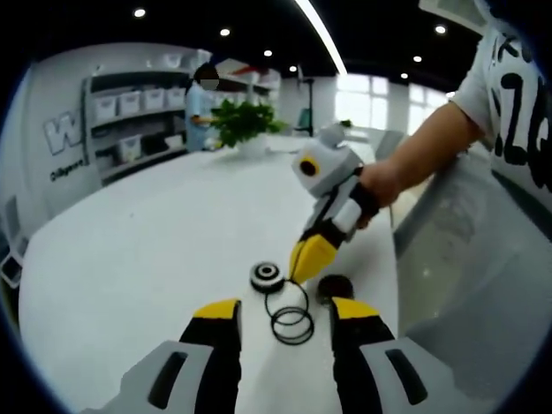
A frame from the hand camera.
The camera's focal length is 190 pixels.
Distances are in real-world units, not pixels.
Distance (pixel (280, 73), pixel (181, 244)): 554.0cm
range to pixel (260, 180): 59.0cm
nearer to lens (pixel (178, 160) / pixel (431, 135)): pixel (431, 135)
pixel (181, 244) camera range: 30.0cm
